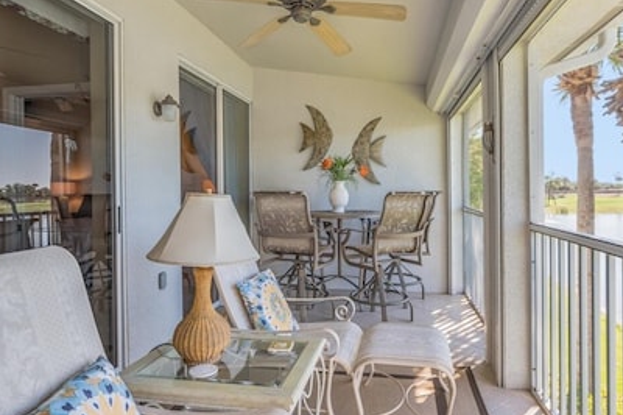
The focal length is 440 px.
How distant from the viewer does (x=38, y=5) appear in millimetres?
2284

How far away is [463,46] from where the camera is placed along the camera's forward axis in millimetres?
2862

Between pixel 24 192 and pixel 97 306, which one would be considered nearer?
pixel 24 192

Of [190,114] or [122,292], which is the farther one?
[190,114]

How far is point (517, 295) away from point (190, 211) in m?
2.06

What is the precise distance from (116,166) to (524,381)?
9.45 ft

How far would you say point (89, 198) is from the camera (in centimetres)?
267

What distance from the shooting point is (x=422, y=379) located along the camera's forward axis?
286 centimetres

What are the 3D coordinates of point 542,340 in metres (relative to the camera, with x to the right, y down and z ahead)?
(1.40, 0.80, 2.56)

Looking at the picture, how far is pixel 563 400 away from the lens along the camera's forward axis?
221 centimetres

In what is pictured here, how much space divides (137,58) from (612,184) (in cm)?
293

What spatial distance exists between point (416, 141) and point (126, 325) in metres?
3.80

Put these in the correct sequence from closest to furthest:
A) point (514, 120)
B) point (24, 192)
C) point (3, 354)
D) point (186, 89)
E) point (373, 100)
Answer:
point (3, 354) < point (24, 192) < point (514, 120) < point (186, 89) < point (373, 100)

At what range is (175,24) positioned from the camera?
3.53 m

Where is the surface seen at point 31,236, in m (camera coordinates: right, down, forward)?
(-1.38, 0.14, 2.26)

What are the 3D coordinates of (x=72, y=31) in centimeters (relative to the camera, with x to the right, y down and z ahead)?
(-133, -98, 252)

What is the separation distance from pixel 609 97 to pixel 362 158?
3482 mm

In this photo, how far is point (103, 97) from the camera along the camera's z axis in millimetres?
2770

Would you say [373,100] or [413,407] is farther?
[373,100]

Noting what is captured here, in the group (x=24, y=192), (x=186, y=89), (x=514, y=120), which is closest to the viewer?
(x=24, y=192)

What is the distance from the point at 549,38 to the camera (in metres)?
2.49

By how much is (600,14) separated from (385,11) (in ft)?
3.59

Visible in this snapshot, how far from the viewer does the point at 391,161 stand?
532 cm
